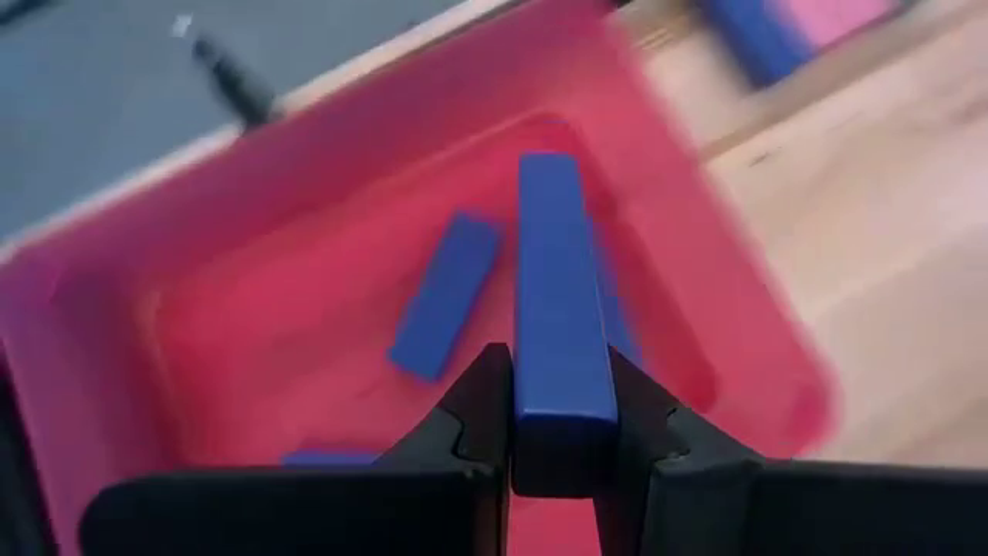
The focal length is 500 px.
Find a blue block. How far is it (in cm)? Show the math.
Position in the image: (465, 257)
Opposite edges: (411, 370), (480, 221)
Apparent size = sqrt((480 - 411)^2 + (370 - 221)^2) = 164 px
Real size ≈ 7.6 cm
Distance = focal length * real size / apparent size = 500 * 7.6 / 164 = 23.2 cm
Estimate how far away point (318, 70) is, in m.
0.27
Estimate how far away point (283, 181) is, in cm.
21.9
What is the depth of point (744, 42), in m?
0.24
